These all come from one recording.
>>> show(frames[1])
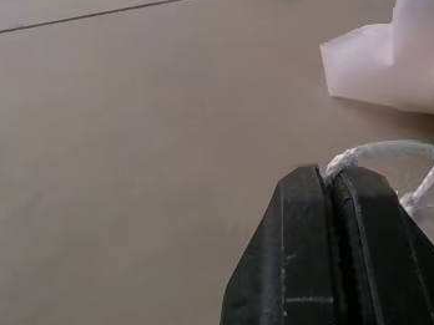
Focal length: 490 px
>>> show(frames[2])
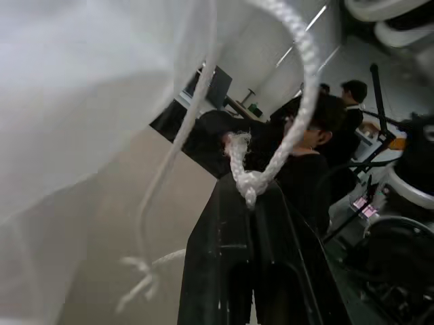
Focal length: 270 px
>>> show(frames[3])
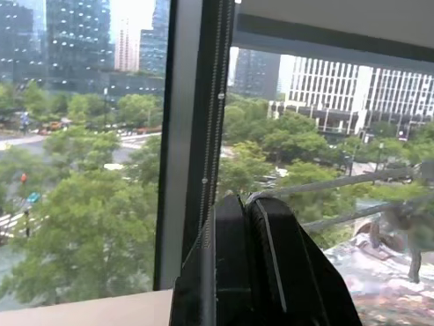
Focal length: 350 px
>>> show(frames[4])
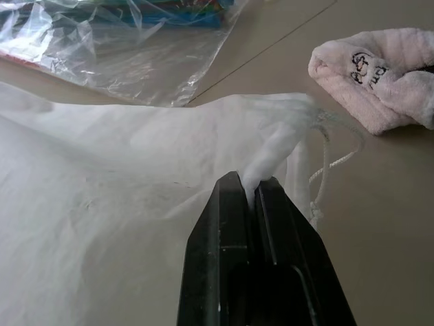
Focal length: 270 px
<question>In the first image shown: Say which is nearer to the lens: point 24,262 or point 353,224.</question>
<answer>Point 353,224</answer>
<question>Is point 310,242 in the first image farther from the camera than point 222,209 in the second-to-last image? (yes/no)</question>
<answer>No</answer>
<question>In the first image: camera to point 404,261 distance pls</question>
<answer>6.1 cm</answer>
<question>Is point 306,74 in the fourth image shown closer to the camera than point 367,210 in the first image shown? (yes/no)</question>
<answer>No</answer>
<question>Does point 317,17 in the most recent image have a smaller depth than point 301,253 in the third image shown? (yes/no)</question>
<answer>No</answer>
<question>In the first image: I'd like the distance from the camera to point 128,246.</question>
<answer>14.4 cm</answer>
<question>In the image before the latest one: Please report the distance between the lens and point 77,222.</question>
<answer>74.5 cm</answer>
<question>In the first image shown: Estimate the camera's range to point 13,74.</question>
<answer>18.4 cm</answer>
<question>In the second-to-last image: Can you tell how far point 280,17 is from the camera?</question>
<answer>58.4 cm</answer>
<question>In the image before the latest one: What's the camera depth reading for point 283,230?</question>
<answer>7.4 cm</answer>
